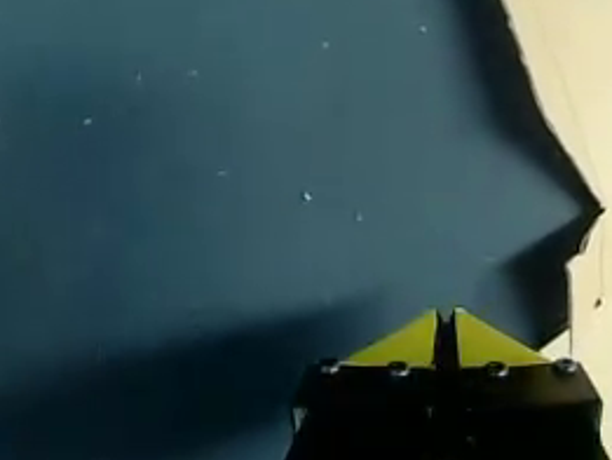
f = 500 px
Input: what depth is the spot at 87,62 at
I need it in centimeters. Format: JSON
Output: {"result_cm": 12}
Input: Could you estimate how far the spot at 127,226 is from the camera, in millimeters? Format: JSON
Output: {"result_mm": 119}
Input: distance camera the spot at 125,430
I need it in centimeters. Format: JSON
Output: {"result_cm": 11}
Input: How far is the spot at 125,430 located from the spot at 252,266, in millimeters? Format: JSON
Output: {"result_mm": 56}
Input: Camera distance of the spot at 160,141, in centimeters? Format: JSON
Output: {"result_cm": 12}
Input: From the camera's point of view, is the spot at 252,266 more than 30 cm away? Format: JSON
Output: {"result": false}
